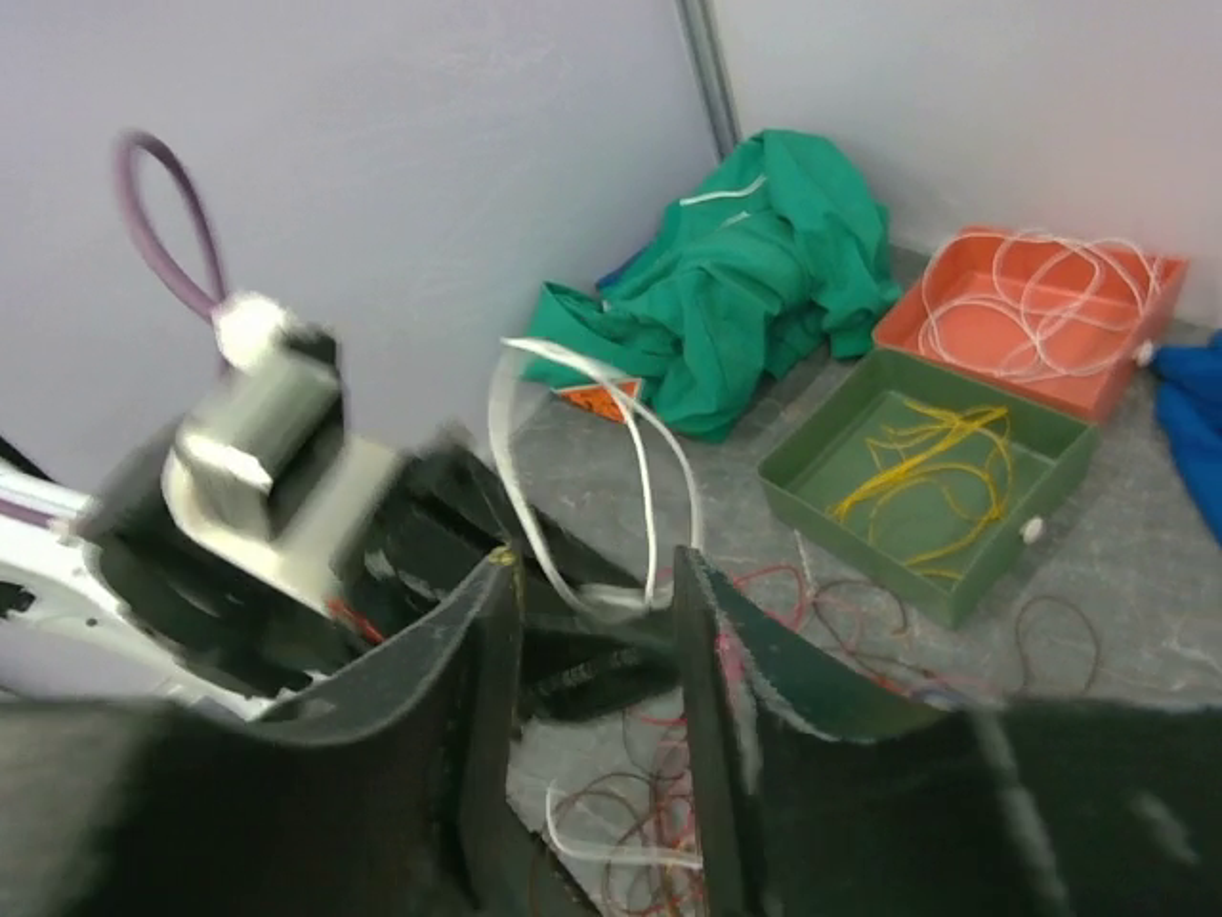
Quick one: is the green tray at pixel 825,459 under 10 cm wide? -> No
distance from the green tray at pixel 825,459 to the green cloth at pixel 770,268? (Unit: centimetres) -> About 18.9 cm.
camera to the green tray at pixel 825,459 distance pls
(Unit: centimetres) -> The depth is 70.0 cm.
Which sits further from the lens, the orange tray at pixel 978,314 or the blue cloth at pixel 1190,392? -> My answer is the orange tray.
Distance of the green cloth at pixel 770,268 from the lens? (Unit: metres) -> It's 0.710 m away.
